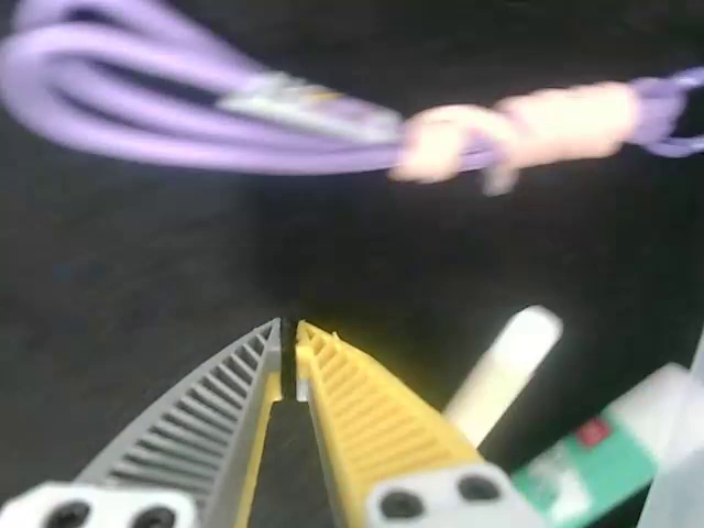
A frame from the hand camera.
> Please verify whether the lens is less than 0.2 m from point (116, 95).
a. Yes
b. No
a.
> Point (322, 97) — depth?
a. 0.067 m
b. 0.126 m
b.
